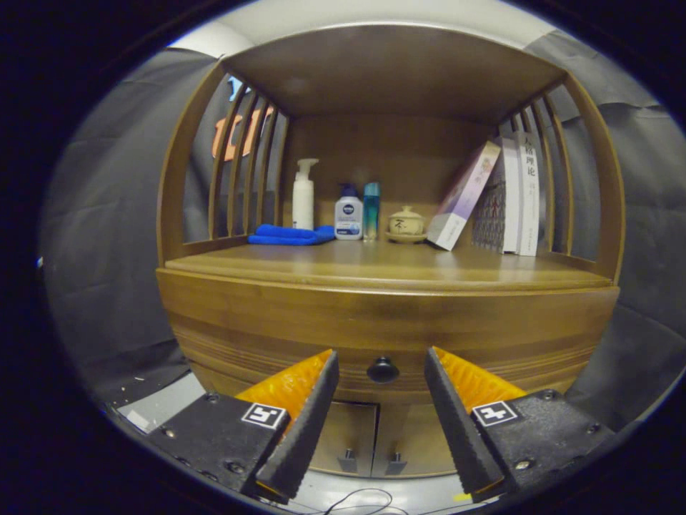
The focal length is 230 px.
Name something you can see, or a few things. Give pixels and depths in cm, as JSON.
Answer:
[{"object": "wooden cabinet", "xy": [386, 322], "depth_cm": 16.6}]

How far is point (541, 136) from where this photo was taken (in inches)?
8.73

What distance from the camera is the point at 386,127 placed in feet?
1.52

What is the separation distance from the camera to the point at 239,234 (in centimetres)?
39.6

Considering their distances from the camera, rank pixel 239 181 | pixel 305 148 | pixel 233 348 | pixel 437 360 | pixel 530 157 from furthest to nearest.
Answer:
pixel 305 148
pixel 239 181
pixel 530 157
pixel 233 348
pixel 437 360

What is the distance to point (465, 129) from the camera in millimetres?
421

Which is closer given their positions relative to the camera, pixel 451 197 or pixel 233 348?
pixel 233 348

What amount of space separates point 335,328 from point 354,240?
0.33m

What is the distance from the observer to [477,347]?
0.509ft

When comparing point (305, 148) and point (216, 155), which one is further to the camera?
point (305, 148)

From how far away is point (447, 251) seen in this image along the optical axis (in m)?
0.34

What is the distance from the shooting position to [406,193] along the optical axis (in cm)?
48.6

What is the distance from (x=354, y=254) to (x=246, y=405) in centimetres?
24.6

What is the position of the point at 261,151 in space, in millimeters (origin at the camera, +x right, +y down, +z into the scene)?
(-186, -256, 423)

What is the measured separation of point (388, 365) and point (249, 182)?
0.41 metres

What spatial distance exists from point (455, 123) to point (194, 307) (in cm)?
65.4

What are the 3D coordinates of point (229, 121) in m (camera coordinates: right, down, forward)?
(-0.206, -0.257, 0.281)

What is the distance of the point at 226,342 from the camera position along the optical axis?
200mm
